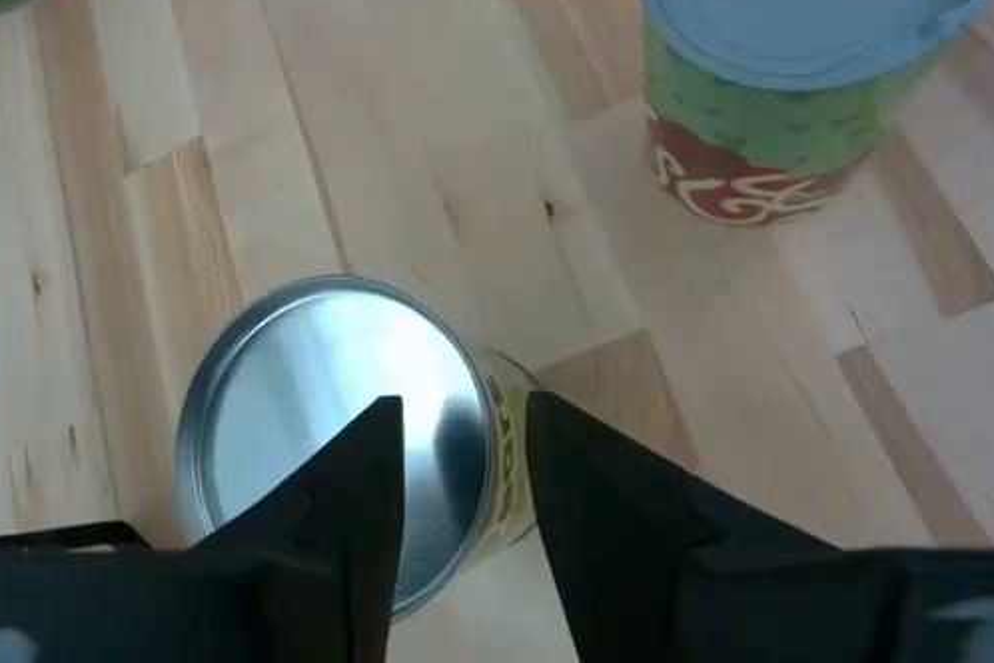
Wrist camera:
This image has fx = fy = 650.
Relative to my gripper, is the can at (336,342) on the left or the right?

Left, as far as I can tell.

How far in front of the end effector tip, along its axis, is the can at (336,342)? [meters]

Approx. 0.019 m.

